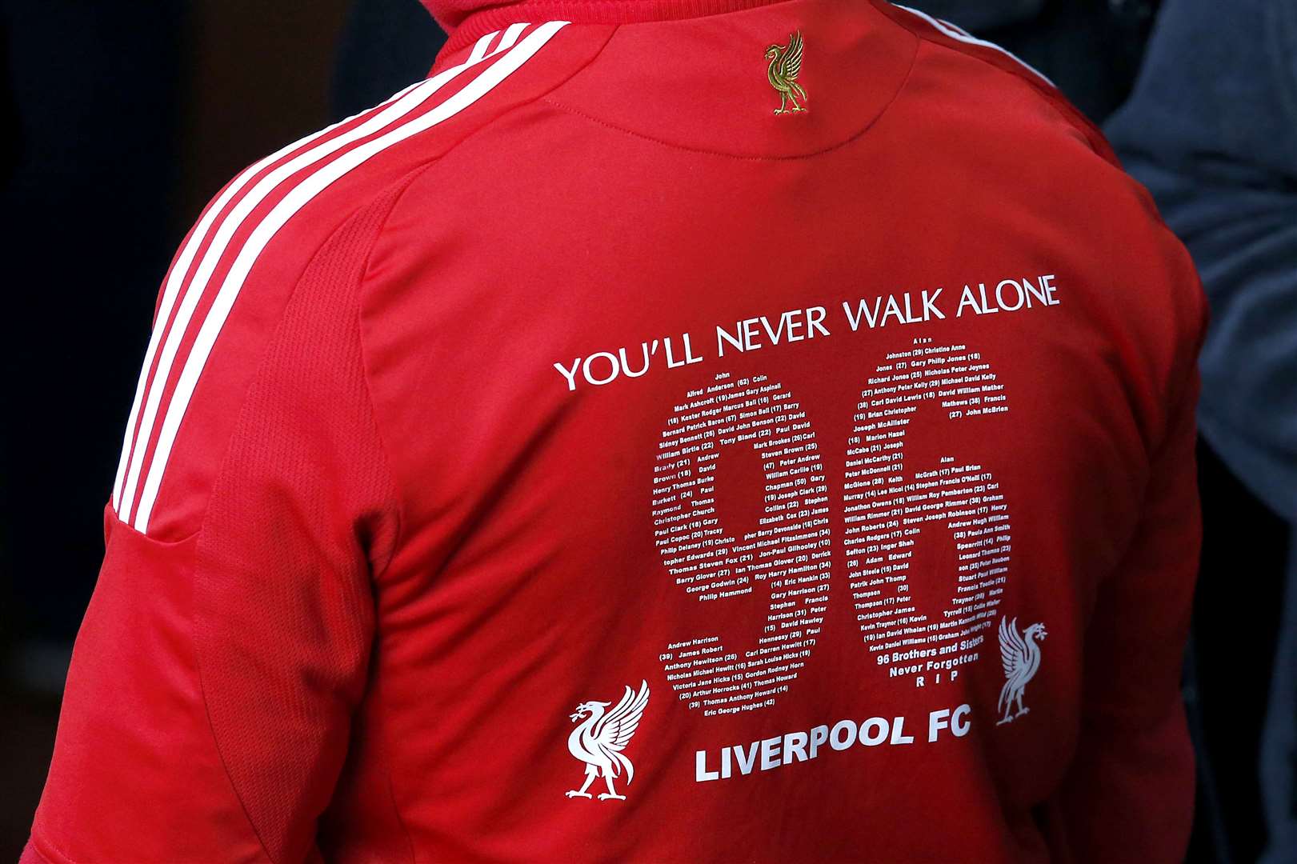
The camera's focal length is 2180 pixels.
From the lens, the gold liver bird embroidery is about one hundred eight centimetres away.
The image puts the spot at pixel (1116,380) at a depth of one hundred sixteen centimetres.
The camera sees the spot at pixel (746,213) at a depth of one hundred six centimetres.
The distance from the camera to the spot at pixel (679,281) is one hundred six centimetres.
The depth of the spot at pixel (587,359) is one hundred four centimetres.
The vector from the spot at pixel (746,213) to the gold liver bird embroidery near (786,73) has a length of eight centimetres.
